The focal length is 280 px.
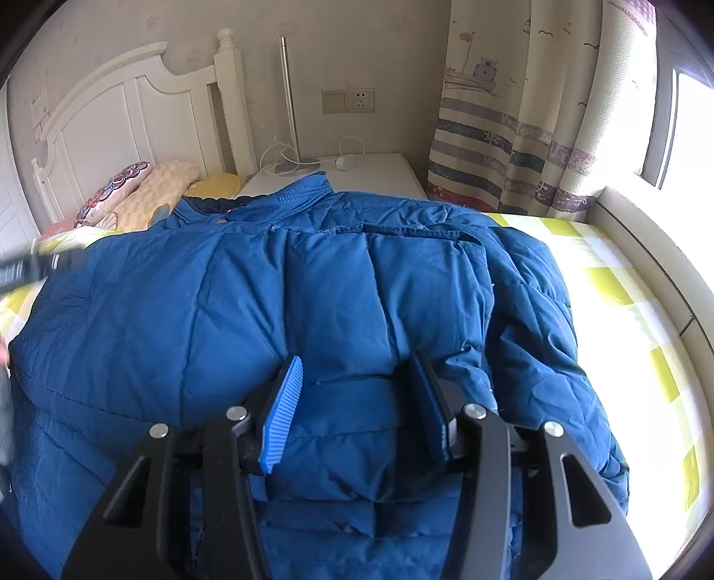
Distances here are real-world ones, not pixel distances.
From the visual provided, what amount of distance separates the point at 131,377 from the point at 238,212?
0.181 m

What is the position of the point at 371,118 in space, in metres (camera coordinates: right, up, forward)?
(0.048, 0.600, 0.810)

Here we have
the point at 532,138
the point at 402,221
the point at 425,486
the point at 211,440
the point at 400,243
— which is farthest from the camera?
the point at 532,138

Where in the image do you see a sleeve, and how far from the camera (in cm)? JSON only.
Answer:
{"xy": [353, 424], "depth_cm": 10.2}

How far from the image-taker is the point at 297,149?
852 mm

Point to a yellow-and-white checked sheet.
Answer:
(616, 286)

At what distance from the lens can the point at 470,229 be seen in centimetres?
18.9

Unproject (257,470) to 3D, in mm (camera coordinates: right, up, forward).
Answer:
(-27, -48, 60)

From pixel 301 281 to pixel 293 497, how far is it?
98mm

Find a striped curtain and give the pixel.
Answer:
(513, 134)

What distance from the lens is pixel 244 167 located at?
87.1 cm

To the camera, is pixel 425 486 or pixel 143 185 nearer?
pixel 425 486

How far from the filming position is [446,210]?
0.225 metres

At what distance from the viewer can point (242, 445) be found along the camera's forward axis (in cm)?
6.5

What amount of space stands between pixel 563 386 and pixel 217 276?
182 millimetres

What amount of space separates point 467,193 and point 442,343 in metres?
0.640

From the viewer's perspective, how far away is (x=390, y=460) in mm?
92

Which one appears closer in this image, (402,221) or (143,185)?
(402,221)

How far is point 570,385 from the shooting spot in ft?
0.318

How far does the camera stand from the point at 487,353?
0.412ft
